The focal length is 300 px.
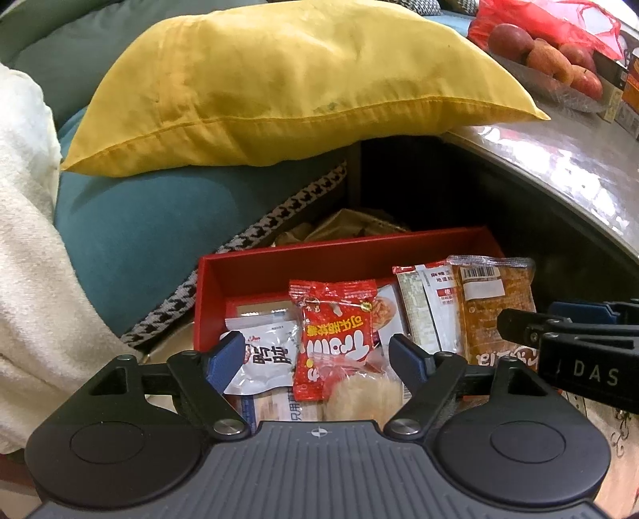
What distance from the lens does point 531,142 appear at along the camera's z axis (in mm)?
220

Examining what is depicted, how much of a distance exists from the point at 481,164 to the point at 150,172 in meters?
0.283

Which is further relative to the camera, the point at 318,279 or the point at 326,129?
the point at 318,279

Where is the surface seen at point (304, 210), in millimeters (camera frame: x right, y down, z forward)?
(-17, -67, 330)

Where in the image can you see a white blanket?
(28,239)

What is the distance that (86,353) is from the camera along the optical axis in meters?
0.188

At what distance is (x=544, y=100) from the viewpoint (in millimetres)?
304

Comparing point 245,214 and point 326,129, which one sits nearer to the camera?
point 326,129

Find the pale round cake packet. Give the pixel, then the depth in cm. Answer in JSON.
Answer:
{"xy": [365, 395], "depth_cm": 18.1}

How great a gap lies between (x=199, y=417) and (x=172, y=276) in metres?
0.196

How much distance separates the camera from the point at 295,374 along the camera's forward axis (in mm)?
220

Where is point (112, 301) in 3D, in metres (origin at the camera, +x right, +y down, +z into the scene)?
(-0.167, 0.025, 0.199)

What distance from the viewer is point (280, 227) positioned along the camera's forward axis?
0.308 meters

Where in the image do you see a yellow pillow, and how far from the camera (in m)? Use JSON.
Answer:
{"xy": [279, 80], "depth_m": 0.180}

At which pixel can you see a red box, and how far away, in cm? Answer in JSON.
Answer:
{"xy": [343, 255], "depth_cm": 27.0}

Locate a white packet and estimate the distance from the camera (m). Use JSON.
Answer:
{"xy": [271, 357], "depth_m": 0.229}

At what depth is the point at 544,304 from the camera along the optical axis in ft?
0.886

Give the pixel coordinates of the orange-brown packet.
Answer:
[495, 308]

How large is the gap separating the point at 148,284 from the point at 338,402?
0.574 feet

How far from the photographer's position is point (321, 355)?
0.226 metres

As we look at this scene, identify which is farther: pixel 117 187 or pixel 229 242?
pixel 229 242

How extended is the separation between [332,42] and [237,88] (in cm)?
9.4

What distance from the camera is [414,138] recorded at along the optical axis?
10.33 inches
